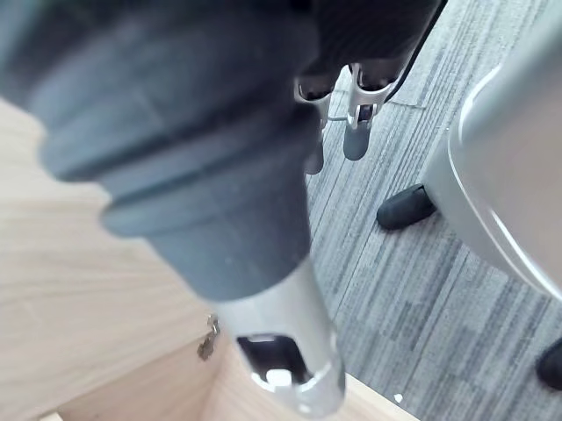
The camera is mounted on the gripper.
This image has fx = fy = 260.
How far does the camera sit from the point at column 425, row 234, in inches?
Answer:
about 20.8in
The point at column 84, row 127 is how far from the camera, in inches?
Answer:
about 1.7in
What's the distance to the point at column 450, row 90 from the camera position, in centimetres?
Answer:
about 52.3cm
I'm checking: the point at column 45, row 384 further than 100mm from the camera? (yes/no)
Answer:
yes
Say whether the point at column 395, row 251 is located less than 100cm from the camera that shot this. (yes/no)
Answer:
yes
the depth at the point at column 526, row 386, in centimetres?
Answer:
about 44.6cm
